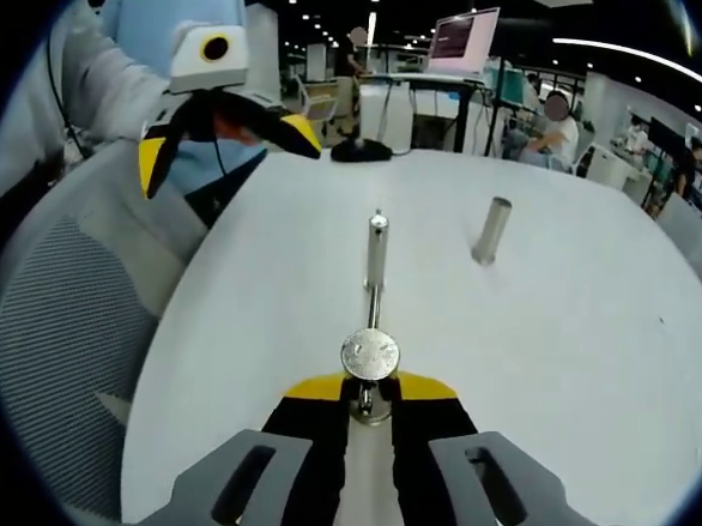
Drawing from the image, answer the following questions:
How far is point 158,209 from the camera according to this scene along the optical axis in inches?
8.47

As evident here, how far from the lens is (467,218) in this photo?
0.285 metres

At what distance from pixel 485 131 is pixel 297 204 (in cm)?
189.5

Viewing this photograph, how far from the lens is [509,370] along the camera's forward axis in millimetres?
142

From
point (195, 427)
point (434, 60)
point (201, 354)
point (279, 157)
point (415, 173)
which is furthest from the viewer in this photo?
point (434, 60)

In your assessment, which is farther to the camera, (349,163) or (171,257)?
(349,163)

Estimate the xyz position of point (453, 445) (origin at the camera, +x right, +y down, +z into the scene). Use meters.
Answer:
(0.026, 0.048, 0.050)

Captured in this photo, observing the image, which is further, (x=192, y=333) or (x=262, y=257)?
(x=262, y=257)

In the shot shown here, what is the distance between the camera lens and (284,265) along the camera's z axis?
0.228 meters

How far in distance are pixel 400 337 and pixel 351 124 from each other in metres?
3.294

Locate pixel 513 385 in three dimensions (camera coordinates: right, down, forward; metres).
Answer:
(0.111, 0.085, 0.133)

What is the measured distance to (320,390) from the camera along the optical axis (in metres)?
0.088

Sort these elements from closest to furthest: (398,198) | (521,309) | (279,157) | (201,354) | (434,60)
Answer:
(201,354), (521,309), (398,198), (279,157), (434,60)

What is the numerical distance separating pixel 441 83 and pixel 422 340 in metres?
0.583

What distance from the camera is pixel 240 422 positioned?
0.405 ft

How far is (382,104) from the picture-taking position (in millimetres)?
1612

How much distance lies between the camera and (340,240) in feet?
0.834

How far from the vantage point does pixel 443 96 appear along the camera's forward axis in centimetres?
152.6

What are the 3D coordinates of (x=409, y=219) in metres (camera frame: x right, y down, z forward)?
(0.066, -0.049, 0.282)

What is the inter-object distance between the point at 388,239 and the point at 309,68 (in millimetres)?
5339

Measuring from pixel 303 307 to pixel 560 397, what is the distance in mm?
212

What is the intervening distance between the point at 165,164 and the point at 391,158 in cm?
39.1

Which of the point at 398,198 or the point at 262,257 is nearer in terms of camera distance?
the point at 262,257
